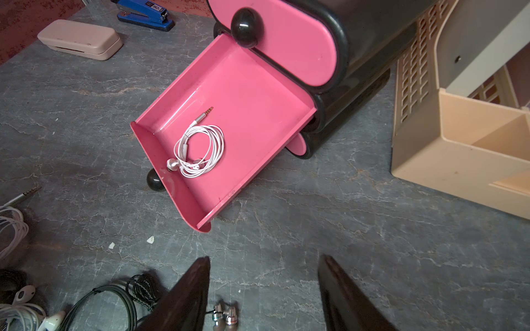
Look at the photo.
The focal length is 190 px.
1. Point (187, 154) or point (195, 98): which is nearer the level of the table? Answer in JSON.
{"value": "point (187, 154)"}
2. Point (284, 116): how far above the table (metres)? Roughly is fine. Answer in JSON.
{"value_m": 0.07}
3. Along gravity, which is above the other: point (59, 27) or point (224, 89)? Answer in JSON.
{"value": "point (224, 89)"}
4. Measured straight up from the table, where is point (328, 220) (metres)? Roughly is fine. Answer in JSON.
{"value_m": 0.00}
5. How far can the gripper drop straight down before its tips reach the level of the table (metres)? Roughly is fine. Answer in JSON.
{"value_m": 0.14}
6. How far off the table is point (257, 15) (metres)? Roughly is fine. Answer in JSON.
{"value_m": 0.16}
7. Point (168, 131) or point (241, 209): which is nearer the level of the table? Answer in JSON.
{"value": "point (241, 209)"}
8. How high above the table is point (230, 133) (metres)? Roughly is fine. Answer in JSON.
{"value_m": 0.05}
